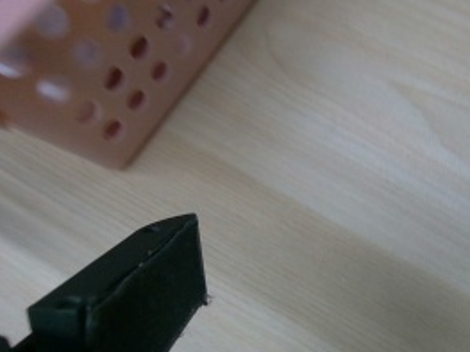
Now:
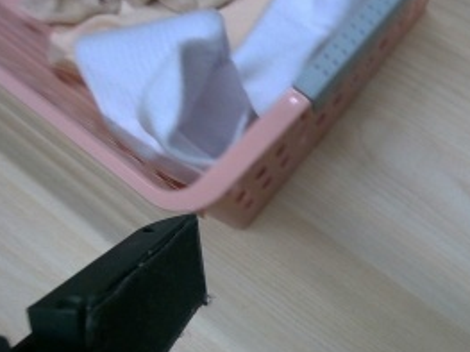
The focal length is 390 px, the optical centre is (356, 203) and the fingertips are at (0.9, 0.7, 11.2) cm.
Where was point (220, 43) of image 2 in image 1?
out of view
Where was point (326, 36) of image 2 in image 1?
out of view
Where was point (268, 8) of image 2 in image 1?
out of view
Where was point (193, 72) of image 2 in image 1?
out of view
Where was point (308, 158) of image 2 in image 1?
[202, 75]
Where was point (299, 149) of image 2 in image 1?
[184, 60]
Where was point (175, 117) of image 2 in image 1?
out of view
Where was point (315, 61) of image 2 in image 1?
out of view
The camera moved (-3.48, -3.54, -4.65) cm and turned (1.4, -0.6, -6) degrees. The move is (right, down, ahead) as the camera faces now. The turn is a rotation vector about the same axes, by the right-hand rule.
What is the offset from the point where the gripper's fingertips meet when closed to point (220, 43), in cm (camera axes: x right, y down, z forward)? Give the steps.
Match in image 1: out of view, so can't triangulate
Estimated depth ≈ 17.0 cm
Right of the camera = (x − centre x) × depth ÷ focal length = (220 − 356) × 17.0 ÷ 390 = -5.9 cm
Down from the camera = (y − centre y) × depth ÷ focal length = (43 − 203) × 17.0 ÷ 390 = -7.0 cm
From the fingertips = (right, down, depth) − fingertips = (-5.9, -7.0, 17.0) − (0.9, 0.7, 11.2) = (-6.8, -7.7, 5.8) cm
Between the fingers? no
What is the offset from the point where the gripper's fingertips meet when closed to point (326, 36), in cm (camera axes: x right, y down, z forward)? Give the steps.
Match in image 1: out of view, so can't triangulate
Estimated depth ≈ 16.7 cm
Right of the camera = (x − centre x) × depth ÷ focal length = (326 − 356) × 16.7 ÷ 390 = -1.3 cm
Down from the camera = (y − centre y) × depth ÷ focal length = (36 − 203) × 16.7 ÷ 390 = -7.2 cm
From the fingertips = (right, down, depth) − fingertips = (-1.3, -7.2, 16.7) − (0.9, 0.7, 11.2) = (-2.2, -7.9, 5.5) cm
Between the fingers? no
